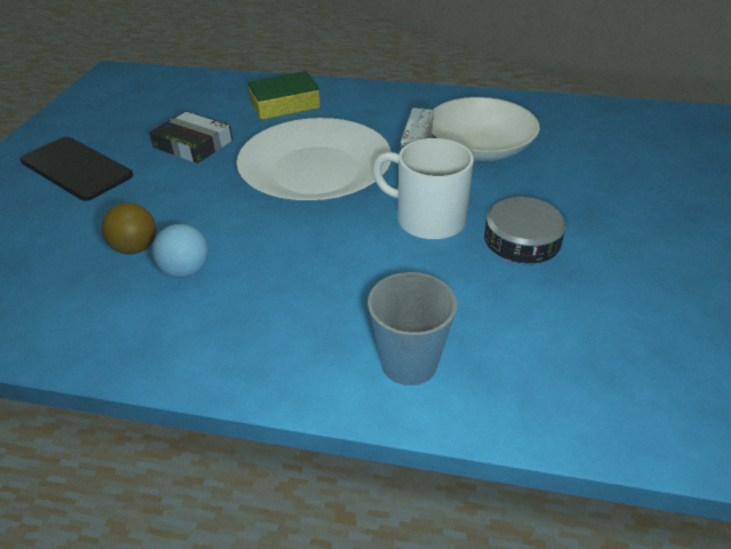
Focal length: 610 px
Q: Pick the nearer of the box located at (191,136) and the ball located at (179,251).
A: ball
Q: i need the depth for pixel (417,185)
Report lengths in centimeters. Just the number.
A: 65.4
Q: When you look at this photo, can you tell me which of the two, the can located at (524,230) or pixel (143,515), is positioned farther away from the camera that took it?
A: pixel (143,515)
Q: Judging by depth only, is pixel (414,421) nearer to the viewer than pixel (136,100)?
A: yes
Q: depth of the bowl located at (486,126)
Report lengths in centimeters. Just the number.
A: 86.9
Q: Please tell me the depth of pixel (400,381) as seen from the camera. Report lengths in centimeters. Just the number.
A: 54.1
Q: How far does pixel (648,168) lie from the point of view of this shot? Report lengths in centimeters. Just the number.
A: 79.5
